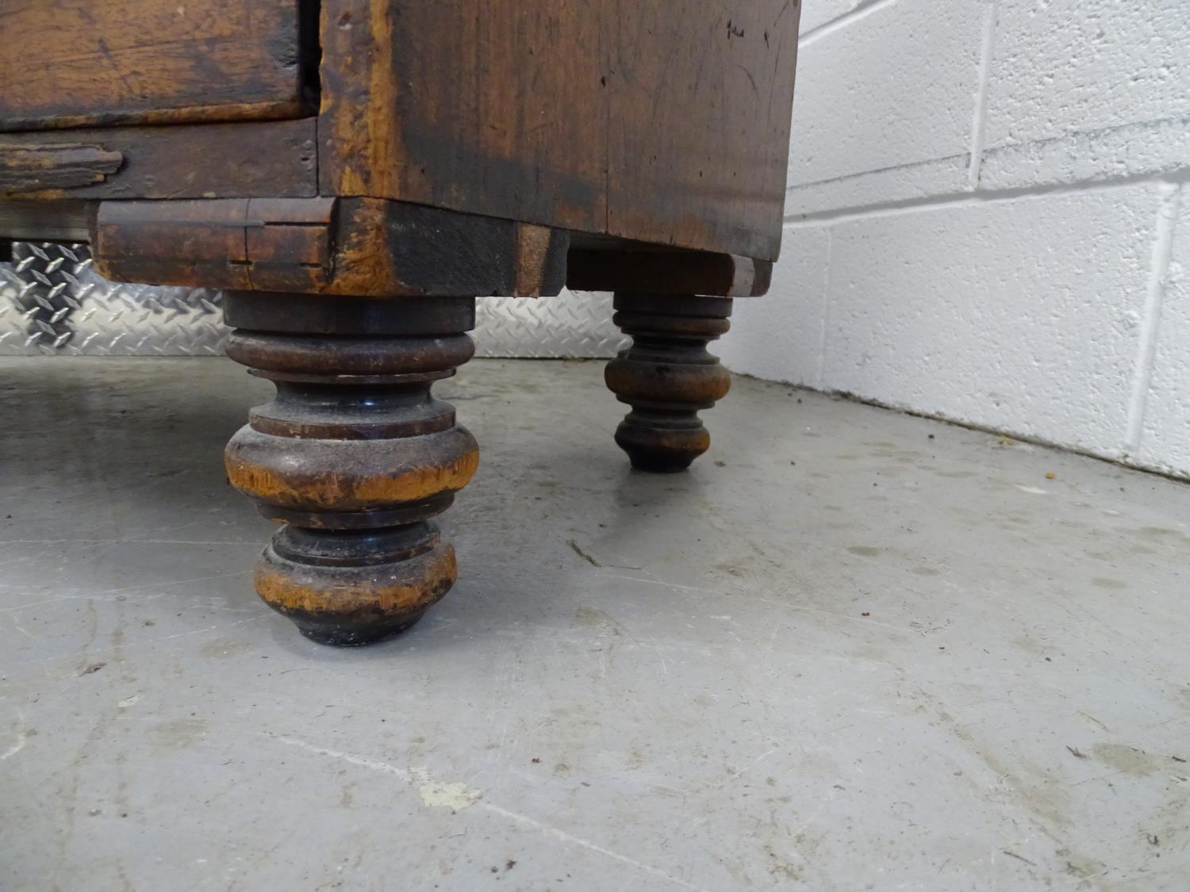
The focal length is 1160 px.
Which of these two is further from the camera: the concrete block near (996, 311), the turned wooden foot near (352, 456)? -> the concrete block
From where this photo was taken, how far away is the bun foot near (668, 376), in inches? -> approx. 34.6 in
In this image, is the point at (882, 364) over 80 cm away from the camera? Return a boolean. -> true
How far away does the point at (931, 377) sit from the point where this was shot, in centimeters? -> approx. 131.4 cm
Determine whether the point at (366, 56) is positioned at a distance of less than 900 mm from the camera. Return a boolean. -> true
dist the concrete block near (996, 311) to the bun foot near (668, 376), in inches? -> approx. 19.4 in
